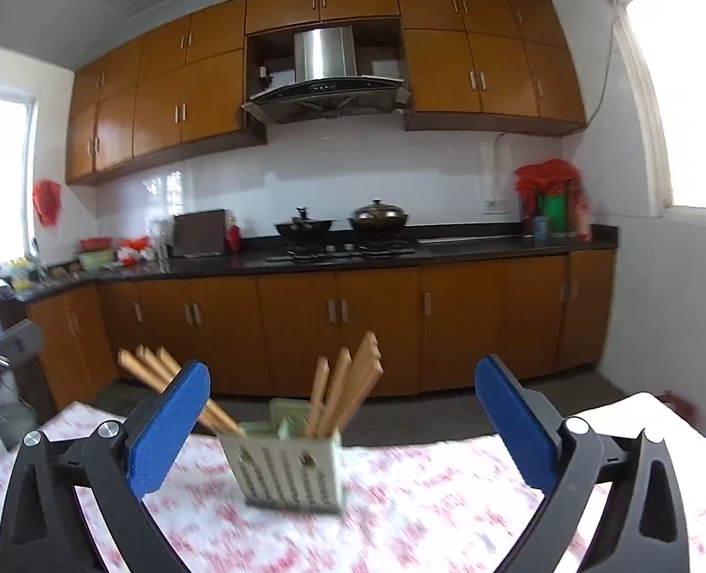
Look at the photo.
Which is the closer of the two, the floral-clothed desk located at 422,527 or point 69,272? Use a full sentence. From the camera's viewpoint, the closer of the floral-clothed desk located at 422,527 and point 69,272 is the floral-clothed desk located at 422,527.
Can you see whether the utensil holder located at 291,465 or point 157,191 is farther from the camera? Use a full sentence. Looking at the utensil holder located at 291,465 and point 157,191, the one further back is point 157,191.
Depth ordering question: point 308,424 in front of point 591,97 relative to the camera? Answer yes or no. Yes
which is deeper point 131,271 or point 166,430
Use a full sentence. As for point 131,271 and point 166,430, the farther away is point 131,271.
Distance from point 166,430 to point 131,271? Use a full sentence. The vector from point 131,271 to point 166,430 has a length of 2.00 meters.
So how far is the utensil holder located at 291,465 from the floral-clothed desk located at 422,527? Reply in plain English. Straight-line distance, the utensil holder located at 291,465 to the floral-clothed desk located at 422,527: 0.18 meters.
